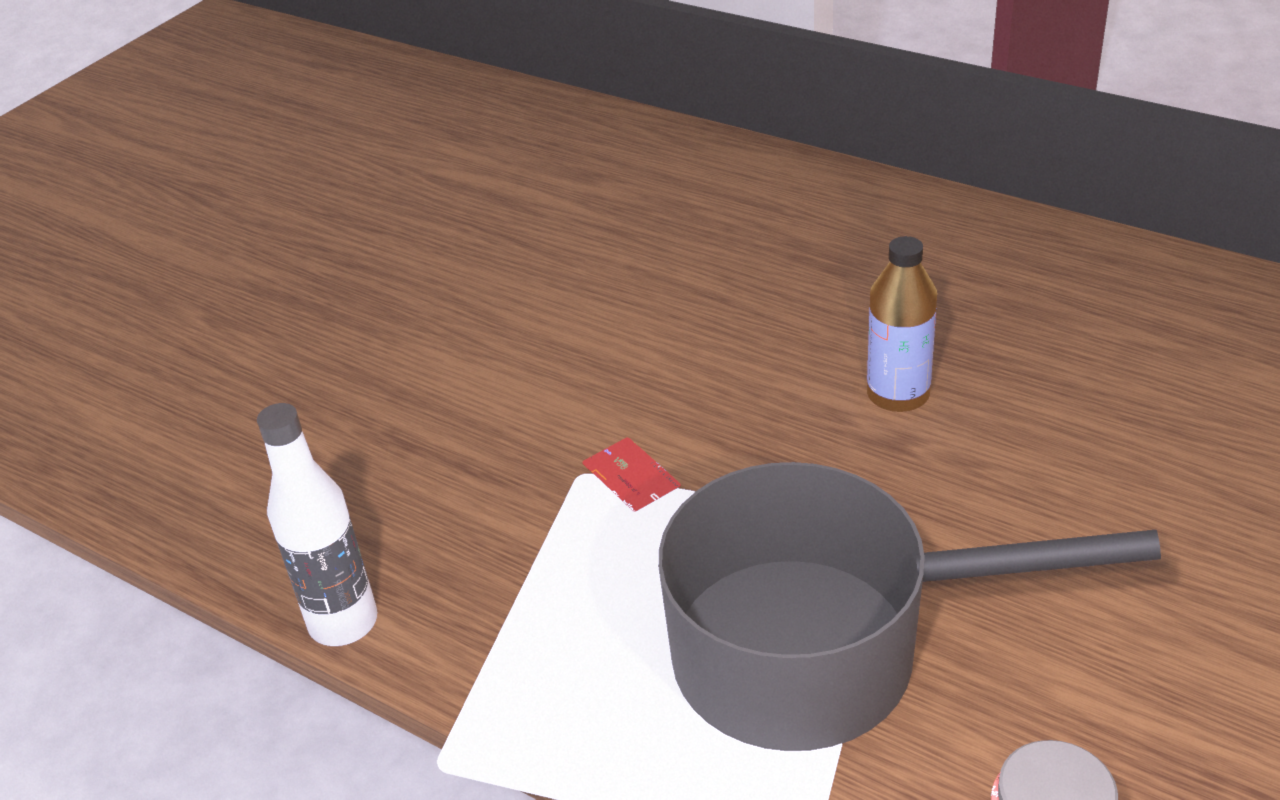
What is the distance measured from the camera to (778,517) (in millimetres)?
1198

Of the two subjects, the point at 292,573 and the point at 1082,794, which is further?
the point at 292,573

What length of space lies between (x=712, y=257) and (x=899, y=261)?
0.34 meters

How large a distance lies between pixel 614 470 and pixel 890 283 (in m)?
0.30

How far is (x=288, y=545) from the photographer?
3.706ft

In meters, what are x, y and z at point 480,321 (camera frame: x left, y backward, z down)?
(0.169, -1.529, -0.083)

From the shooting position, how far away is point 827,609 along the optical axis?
118.7 cm

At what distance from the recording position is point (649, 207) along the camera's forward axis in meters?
1.67

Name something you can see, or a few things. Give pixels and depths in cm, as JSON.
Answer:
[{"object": "bottle", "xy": [315, 535], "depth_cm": 112.1}, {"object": "card", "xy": [631, 474], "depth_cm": 133.1}]

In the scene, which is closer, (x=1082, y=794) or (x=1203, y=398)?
(x=1082, y=794)

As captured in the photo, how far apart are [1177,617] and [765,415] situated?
415 millimetres

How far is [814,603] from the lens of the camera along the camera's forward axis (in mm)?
1193

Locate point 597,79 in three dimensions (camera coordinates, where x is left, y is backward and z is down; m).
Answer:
(0.055, -1.872, -0.417)

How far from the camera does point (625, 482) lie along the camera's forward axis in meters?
1.32

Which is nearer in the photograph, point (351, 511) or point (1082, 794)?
point (1082, 794)

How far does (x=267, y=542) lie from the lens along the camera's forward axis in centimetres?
130.4

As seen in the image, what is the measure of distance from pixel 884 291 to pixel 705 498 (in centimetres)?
28.3

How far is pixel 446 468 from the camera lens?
1.36 meters
